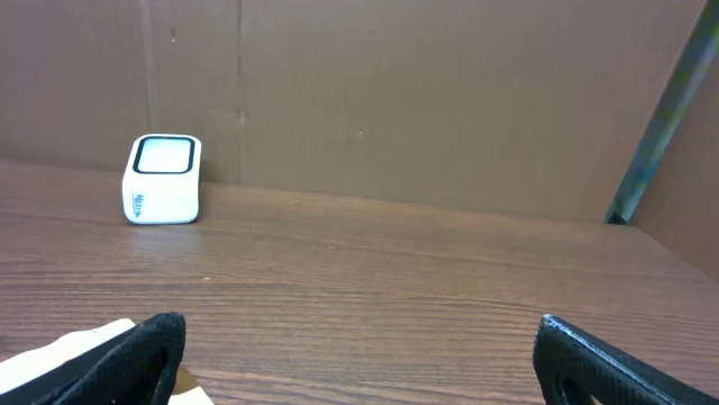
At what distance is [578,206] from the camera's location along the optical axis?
0.677 m

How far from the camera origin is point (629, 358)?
0.069 meters

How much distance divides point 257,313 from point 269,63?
391 mm

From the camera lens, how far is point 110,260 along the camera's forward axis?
40.9 cm

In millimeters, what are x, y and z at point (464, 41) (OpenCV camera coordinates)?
(168, -248, 563)

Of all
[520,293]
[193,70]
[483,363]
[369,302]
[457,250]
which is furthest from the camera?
[193,70]

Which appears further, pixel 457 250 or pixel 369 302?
pixel 457 250

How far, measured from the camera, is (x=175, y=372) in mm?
94

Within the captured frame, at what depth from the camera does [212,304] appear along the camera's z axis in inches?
14.38

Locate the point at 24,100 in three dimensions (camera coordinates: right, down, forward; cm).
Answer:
(-54.1, -16.3, 58.9)

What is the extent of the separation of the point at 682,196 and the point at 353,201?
557 mm

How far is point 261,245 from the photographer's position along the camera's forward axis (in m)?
0.472

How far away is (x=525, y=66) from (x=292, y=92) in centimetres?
37.5

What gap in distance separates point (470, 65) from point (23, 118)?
2.426 feet

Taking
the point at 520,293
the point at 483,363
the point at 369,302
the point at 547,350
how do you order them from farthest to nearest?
the point at 520,293, the point at 369,302, the point at 483,363, the point at 547,350

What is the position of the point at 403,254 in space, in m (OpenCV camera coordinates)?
(0.064, 0.073, 0.494)

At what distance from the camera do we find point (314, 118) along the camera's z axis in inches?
23.90

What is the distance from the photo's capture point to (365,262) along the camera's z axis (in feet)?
1.528

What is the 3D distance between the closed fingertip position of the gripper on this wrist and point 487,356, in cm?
30.2

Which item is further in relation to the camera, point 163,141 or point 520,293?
point 163,141

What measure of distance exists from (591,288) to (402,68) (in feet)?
1.360

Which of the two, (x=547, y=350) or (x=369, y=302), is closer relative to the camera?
(x=547, y=350)

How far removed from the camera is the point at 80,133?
0.610 m

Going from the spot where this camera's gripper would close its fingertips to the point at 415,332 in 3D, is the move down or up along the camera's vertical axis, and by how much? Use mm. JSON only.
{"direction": "down", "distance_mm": 97}

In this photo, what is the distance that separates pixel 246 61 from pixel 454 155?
1.234 feet

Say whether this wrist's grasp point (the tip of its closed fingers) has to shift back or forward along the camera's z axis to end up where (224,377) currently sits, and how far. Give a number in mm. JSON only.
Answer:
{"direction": "forward", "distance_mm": 197}

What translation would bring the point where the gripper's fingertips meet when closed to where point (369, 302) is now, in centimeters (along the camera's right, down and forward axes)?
(1.4, 7.5, 30.2)
